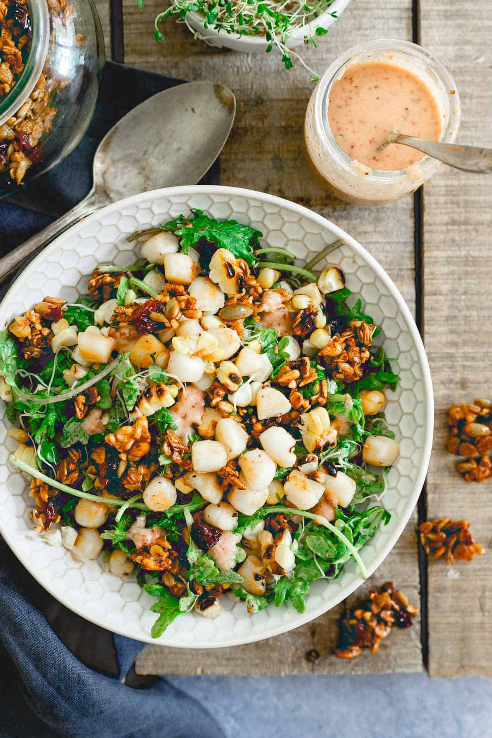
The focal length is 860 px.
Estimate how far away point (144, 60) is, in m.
0.491
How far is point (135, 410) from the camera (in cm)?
41.6
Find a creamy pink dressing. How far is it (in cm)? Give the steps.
Location: (381, 113)
Opposite edges: (331, 88), (437, 140)
Size in the image = sqrt((437 - 331)^2 + (140 - 88)^2) = 118 px
True size: about 6.3 cm
Depth = focal length * true size / size in the image = 860 * 6.3 / 118 = 45.9 cm
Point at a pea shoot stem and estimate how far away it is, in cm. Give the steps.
Location: (72, 489)
Opposite edges: (9, 460), (149, 511)
Size in the image = sqrt((149 - 9)^2 + (511 - 460)^2) = 149 px
True size: about 7.3 cm
Depth = focal length * true size / size in the image = 860 * 7.3 / 149 = 42.1 cm
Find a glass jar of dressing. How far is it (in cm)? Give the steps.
Location: (377, 113)
Opposite edges: (335, 195), (421, 48)
Size in the image = sqrt((421 - 335)^2 + (195 - 48)^2) = 170 px
True size: about 9.1 cm
Depth = focal length * true size / size in the image = 860 * 9.1 / 170 = 46.0 cm
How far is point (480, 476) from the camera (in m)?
0.502
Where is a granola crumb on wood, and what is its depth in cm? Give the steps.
Location: (373, 620)
Opposite edges: (335, 653), (404, 595)
Size in the image = sqrt((404 - 335)^2 + (653 - 595)^2) = 90 px
True size: about 5.4 cm
Depth = focal length * true size / size in the image = 860 * 5.4 / 90 = 51.6 cm
